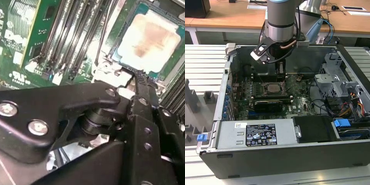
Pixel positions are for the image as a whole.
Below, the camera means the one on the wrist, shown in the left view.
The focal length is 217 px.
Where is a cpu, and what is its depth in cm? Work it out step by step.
Pixel: (151, 38)
Edges: (132, 69), (165, 14)
Apparent span = sqrt((165 - 132)**2 + (69 - 14)**2) = 64 px
Actual span ~ 5.3 cm
Depth = focal length * actual span / apparent span = 217 * 5.3 / 64 = 18.0 cm
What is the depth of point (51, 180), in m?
0.058
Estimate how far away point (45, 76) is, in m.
0.189
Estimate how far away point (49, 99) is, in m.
0.085
